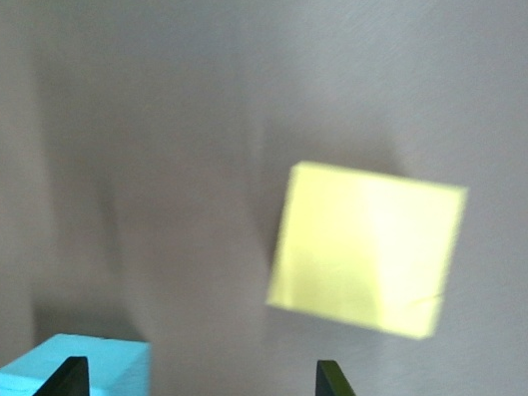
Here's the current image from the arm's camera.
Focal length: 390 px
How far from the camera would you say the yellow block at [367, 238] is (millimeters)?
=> The yellow block at [367, 238] has a depth from the camera of 152 millimeters.
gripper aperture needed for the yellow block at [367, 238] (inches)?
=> A grasp on the yellow block at [367, 238] requires a jaw opening of about 2.6 inches.
